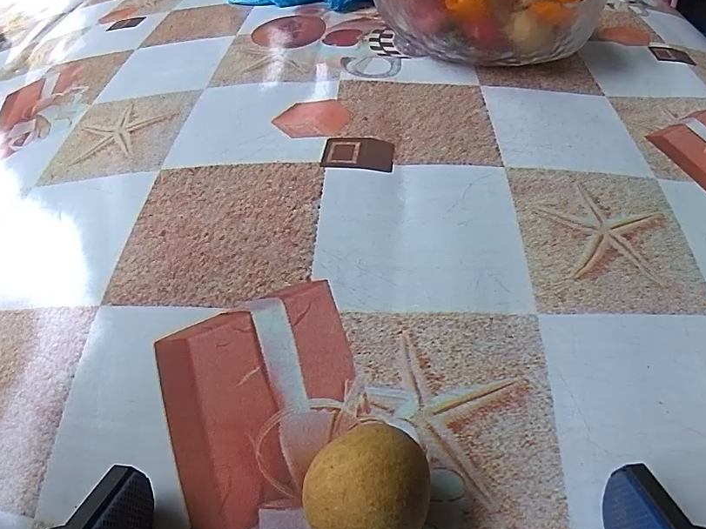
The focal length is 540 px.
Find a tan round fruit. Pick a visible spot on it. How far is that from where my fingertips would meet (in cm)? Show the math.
Where the fingertips would meet: at (380, 468), depth ≈ 12.9 cm
Tan round fruit: at (367, 485), depth ≈ 9.4 cm
Forward = object depth - fingertip depth = 9.4 - 12.9 = -3.5 cm
Right of the fingertips ≈ -0.3 cm
Down from the fingertips ≈ -0.7 cm
Total distance = sqrt(forward^2 + right^2 + down^2) = sqrt((-3.5)^2 + (-0.3)^2 + (-0.7)^2) = 3.6 cm
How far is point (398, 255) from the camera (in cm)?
15.8
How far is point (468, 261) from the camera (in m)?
0.157
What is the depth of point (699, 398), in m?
0.126
